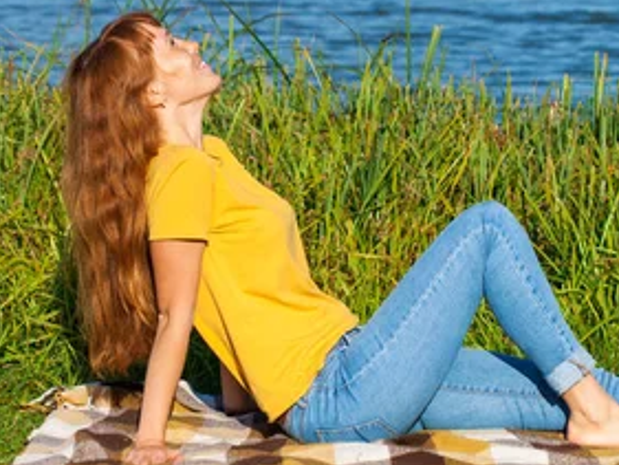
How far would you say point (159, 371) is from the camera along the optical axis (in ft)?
16.0

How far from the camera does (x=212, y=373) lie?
6062mm

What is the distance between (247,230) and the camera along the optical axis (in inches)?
199

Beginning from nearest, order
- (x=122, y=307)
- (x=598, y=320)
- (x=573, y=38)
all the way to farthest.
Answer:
(x=122, y=307)
(x=598, y=320)
(x=573, y=38)

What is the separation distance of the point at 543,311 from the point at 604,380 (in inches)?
15.0

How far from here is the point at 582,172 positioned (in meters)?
6.53

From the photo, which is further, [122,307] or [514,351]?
[514,351]

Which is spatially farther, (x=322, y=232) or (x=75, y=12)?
(x=75, y=12)

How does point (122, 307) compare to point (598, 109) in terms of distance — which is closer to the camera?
point (122, 307)

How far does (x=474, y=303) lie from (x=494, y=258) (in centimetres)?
13

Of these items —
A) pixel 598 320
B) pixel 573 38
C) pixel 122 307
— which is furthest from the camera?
pixel 573 38

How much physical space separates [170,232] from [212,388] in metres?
1.24

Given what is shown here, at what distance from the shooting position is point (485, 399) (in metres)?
5.34

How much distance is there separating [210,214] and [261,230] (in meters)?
0.17

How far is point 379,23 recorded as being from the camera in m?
15.6

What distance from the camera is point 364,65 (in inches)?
277

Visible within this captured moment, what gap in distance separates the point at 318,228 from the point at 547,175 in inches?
32.3

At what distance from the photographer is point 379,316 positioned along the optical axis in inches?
201

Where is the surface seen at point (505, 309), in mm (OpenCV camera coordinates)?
(527, 207, 5106)

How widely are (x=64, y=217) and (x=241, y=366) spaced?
1400 millimetres

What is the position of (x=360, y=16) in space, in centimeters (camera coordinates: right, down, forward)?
(42, -178, 1576)

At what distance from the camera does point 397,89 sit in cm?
697

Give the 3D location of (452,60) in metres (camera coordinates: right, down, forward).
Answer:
(1.04, -1.25, 13.84)
